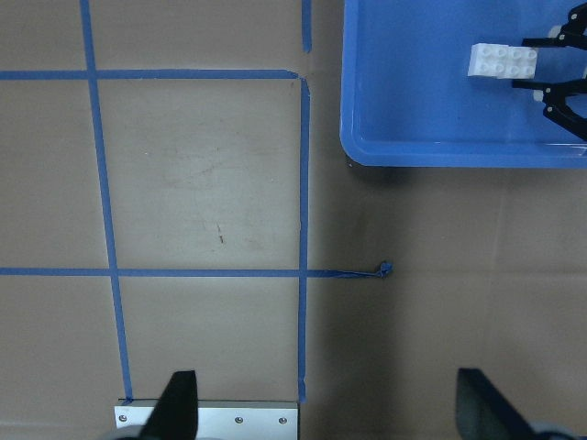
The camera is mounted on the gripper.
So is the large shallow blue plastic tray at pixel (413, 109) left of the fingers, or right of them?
right
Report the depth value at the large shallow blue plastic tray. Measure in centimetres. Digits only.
48.2
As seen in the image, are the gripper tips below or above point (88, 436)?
above
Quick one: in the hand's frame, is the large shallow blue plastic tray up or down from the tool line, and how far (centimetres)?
14.7 up
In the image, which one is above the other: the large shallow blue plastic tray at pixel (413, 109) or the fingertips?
the large shallow blue plastic tray at pixel (413, 109)
